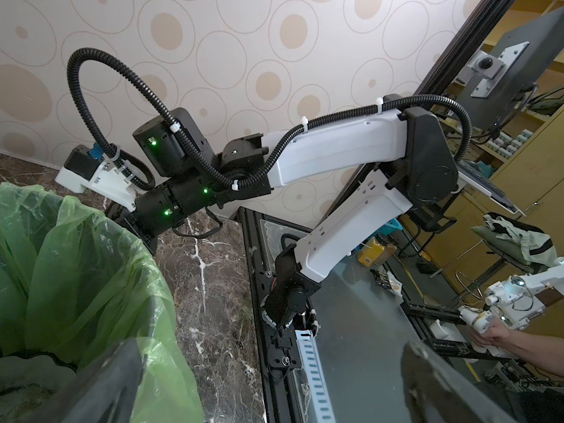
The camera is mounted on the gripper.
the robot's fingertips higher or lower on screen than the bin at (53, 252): lower
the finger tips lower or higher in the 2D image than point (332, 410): higher
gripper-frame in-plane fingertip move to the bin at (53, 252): 18 cm left, 5 cm down
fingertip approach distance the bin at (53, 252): 12 cm
